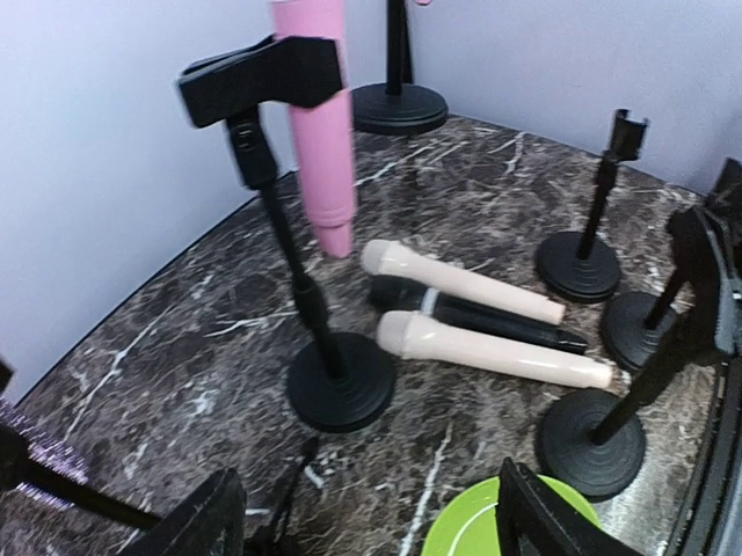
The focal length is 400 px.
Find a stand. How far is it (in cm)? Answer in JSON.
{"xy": [577, 266], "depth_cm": 42.2}
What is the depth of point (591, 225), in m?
0.385
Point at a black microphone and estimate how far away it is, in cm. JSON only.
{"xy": [392, 292], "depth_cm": 41.3}
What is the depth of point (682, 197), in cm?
50.4
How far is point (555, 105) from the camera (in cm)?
67.2
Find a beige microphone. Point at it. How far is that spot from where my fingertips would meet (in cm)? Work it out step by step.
Where the fingertips would meet: pixel (371, 490), depth: about 9.2 cm
Beige microphone: pixel (385, 257), depth: about 44.1 cm
Ahead = object depth - fingertip depth = 44.1 - 9.2 = 34.9 cm
Right of the fingertips: about 2.4 cm
Down from the fingertips: about -7.8 cm
Total distance = sqrt(ahead^2 + right^2 + down^2) = sqrt(34.9^2 + 2.4^2 + (-7.8)^2) = 35.8 cm
